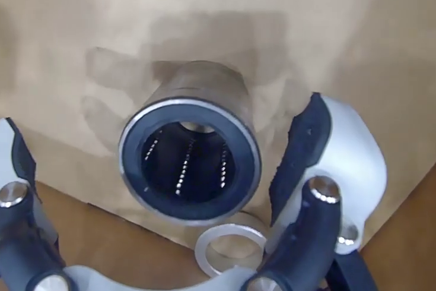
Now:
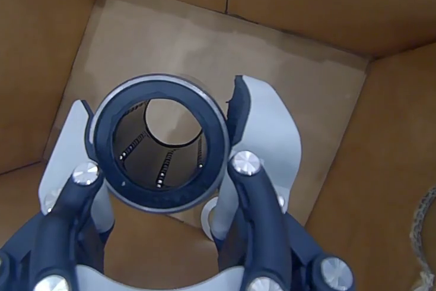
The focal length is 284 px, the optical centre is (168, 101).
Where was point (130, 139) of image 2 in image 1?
moved
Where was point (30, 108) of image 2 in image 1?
out of view
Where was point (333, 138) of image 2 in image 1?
out of view
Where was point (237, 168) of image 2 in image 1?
moved
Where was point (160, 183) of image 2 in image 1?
moved
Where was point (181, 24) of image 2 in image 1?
out of view
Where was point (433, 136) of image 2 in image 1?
out of view
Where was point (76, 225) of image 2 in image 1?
on the gripper
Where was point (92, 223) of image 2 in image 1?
on the gripper
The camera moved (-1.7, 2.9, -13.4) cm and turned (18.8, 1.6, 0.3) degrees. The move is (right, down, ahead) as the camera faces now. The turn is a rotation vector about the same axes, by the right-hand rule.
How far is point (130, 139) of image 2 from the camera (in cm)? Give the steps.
Same point in image 1: it moved, so can't triangulate
Depth ≈ 11.8 cm
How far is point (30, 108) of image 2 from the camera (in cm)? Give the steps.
Same point in image 1: out of view, so can't triangulate
Depth ≈ 26.0 cm
